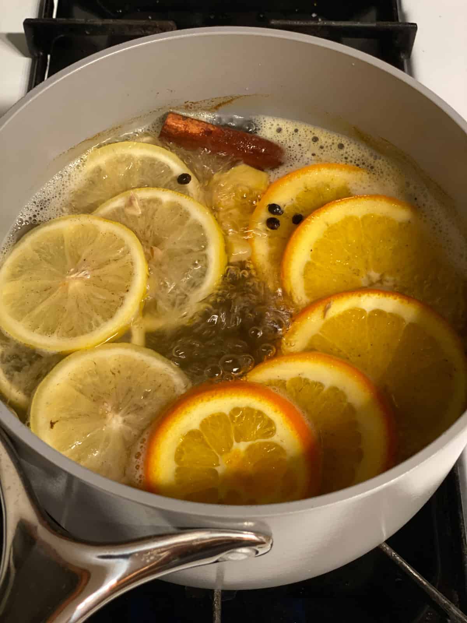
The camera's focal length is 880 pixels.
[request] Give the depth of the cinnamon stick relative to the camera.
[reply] 16.8 inches
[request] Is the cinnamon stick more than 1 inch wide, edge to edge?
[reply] no
